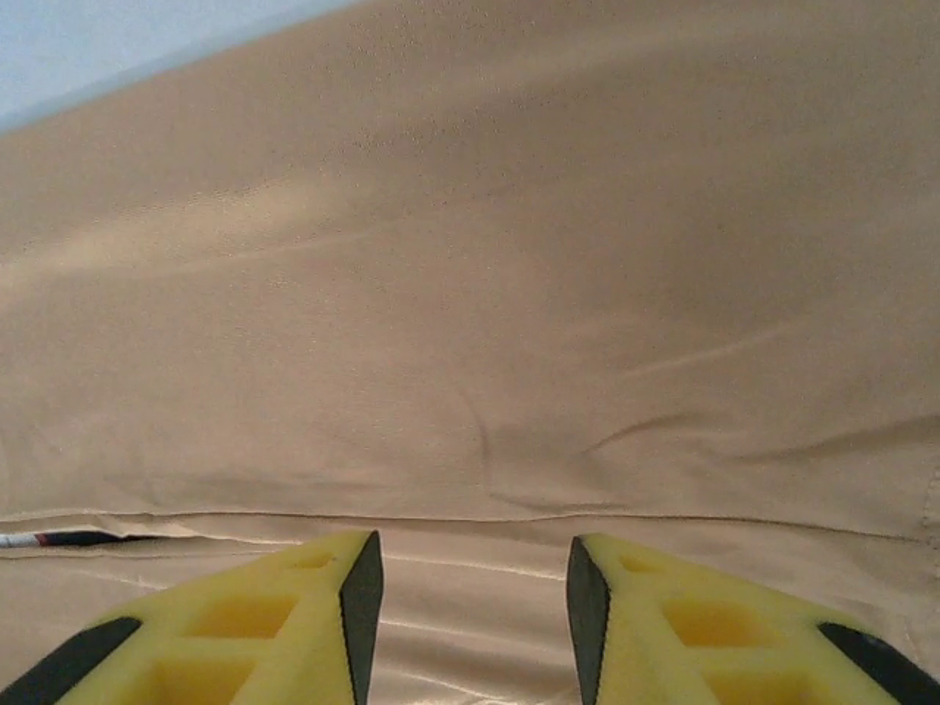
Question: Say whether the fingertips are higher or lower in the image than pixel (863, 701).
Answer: In the image, the fingertips appear higher than pixel (863, 701).

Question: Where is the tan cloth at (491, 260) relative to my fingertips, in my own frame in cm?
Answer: Looks like 0.3 centimetres to the right, 3.3 centimetres up and 5.3 centimetres forward.

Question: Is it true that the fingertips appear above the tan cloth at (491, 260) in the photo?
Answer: No.

